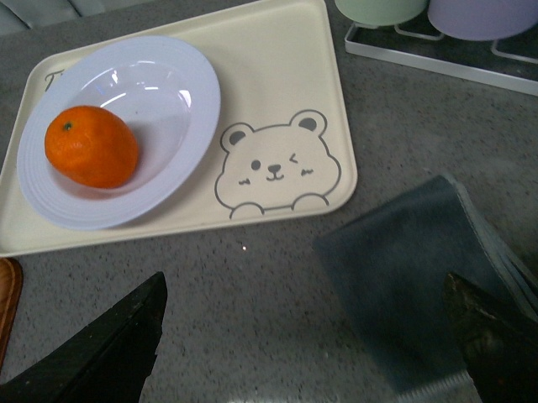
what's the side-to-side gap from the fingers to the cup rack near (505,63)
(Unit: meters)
Right: 0.193 m
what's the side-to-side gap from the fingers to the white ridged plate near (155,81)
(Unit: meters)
Left: 0.134 m
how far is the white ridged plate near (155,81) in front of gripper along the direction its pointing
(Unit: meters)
Roughly 0.308 m
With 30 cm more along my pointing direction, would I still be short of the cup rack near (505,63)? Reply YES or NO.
NO
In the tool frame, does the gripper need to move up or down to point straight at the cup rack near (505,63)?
Up
